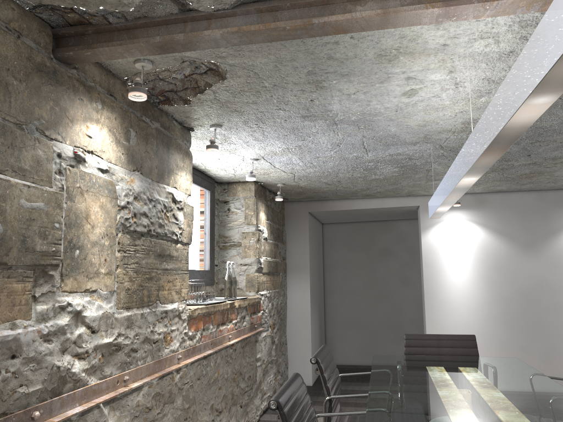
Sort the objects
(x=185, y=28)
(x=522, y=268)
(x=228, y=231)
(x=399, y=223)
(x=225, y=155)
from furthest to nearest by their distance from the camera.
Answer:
(x=399, y=223) → (x=522, y=268) → (x=228, y=231) → (x=225, y=155) → (x=185, y=28)

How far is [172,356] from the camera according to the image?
2.55m

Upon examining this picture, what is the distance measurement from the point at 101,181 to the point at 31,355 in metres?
0.75

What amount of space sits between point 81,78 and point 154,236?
0.86m

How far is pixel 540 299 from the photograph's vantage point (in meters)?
5.22

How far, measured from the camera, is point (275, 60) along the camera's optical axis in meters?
2.06

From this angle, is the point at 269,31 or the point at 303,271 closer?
the point at 269,31

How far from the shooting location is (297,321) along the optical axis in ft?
18.8

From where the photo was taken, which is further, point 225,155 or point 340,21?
point 225,155

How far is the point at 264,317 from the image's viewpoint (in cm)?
463

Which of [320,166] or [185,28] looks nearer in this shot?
[185,28]

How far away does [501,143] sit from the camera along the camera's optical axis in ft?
4.73

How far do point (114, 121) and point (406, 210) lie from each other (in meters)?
4.51

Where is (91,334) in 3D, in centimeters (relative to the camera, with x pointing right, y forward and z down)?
(-74, 190, 48)

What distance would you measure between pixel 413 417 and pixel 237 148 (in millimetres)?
2169

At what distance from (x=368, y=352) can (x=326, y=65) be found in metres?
5.48

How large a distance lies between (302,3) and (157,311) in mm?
1628

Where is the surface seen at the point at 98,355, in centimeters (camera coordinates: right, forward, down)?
(-73, 195, 58)

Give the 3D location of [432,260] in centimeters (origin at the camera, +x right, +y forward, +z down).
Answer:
(170, 550, 56)

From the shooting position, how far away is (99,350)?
195 cm

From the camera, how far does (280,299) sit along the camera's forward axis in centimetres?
539

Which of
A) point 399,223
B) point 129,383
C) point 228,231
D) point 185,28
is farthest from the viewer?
point 399,223

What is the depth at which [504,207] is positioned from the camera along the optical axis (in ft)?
17.8
